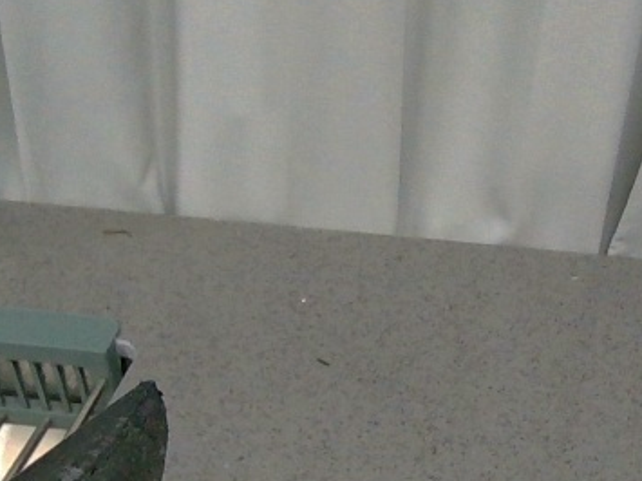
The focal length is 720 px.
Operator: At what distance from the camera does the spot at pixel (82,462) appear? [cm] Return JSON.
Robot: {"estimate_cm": 8}
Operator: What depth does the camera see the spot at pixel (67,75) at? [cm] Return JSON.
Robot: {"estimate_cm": 63}
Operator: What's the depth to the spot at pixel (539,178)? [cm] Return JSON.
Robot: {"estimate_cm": 61}
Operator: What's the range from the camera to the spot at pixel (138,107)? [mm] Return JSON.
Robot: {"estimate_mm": 651}
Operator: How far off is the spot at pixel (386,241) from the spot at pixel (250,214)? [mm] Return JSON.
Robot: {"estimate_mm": 129}
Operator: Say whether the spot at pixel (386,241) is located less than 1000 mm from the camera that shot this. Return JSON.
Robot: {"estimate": true}
